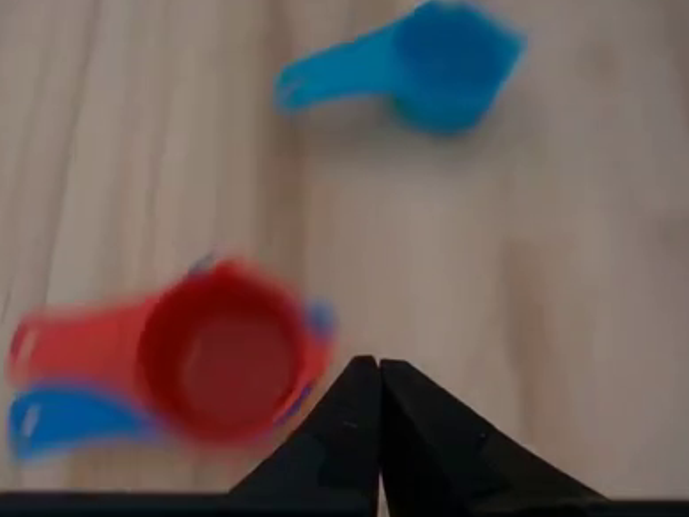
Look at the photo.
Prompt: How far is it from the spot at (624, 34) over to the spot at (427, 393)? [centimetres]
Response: approx. 40.0 centimetres

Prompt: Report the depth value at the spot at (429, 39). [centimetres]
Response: approx. 34.4 centimetres

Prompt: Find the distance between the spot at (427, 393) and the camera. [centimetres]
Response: approx. 8.7 centimetres

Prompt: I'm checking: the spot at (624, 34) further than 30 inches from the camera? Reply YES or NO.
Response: NO

